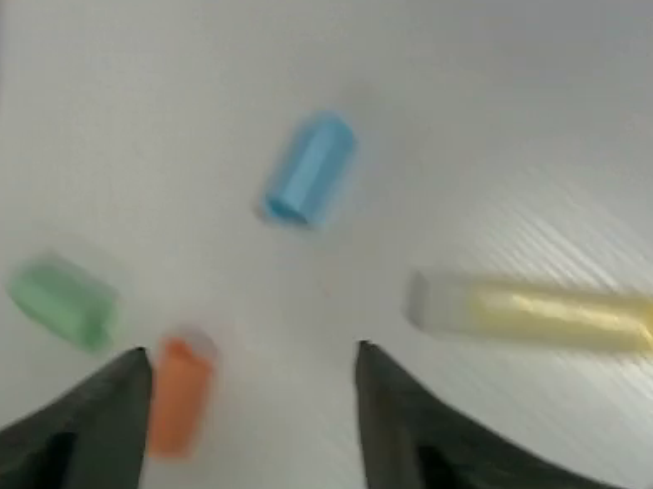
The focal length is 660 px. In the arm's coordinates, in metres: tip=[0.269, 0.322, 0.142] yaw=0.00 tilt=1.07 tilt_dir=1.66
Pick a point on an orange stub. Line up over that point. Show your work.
Orange stub: at (184, 371)
Spot straight below the gripper: (313, 378)
Error right in the picture ≈ -0.047 m
Error up in the picture ≈ 0.003 m
Picture right, in the arm's axes = (cos(yaw), sin(yaw)) = (cos(0.00), sin(0.00)) = (1.000, 0.000)
Picture up, in the arm's axes = (-sin(yaw), cos(yaw)) = (0.000, 1.000)
Move = error right · picture right + error up · picture up = -0.047 · (1.000, 0.000) + 0.003 · (0.000, 1.000) = (-0.047, 0.003) m
New position = tip + move = (0.269, 0.322) + (-0.047, 0.003) = (0.222, 0.325) m
Length of the move = √((-0.047)² + 0.003²) = 0.047 m
Already lined up (within 0.02 m)? 0.047 ≥ 0.02, so no
